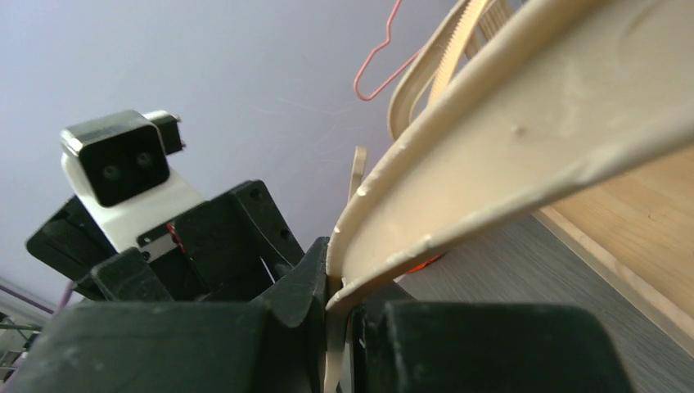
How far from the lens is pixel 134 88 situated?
21.10 inches

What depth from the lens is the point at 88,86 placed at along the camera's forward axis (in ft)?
1.714

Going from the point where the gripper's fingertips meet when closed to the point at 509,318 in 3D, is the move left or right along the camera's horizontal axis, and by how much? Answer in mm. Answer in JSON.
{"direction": "right", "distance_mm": 19}

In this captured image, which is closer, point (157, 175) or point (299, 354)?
point (299, 354)

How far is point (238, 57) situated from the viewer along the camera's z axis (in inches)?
21.51

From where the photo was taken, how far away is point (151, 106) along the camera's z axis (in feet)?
1.812

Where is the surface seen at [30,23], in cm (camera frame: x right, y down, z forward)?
(-42.3, -24.1, 47.6)

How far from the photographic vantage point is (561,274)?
514mm

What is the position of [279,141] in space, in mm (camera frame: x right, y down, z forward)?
(-110, -104, 617)

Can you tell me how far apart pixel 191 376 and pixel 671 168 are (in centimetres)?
68.9

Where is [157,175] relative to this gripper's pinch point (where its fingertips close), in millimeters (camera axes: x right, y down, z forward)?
(-107, -33, 59)

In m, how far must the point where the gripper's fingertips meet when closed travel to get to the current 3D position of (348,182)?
0.535

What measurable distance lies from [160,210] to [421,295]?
1.740 feet

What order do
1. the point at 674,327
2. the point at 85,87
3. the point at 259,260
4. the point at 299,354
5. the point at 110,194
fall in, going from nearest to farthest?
the point at 299,354
the point at 110,194
the point at 259,260
the point at 674,327
the point at 85,87

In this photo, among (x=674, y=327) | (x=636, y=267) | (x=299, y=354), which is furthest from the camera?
(x=636, y=267)

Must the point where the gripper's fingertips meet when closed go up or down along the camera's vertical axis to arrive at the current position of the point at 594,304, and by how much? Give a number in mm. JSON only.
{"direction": "down", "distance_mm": 118}

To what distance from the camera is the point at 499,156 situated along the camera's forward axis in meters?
0.050

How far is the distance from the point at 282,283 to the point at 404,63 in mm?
585

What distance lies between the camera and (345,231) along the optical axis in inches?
3.31

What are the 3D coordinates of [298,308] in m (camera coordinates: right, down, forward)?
(-0.009, 0.023, 0.075)

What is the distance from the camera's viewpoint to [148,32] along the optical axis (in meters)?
0.508

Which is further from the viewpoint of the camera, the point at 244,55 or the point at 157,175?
the point at 244,55

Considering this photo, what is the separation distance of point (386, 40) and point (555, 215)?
39.2cm

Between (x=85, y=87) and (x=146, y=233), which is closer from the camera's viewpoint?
(x=146, y=233)

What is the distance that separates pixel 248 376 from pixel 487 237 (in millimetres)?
669

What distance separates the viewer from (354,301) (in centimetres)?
7.9

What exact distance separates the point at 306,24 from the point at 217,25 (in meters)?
0.133
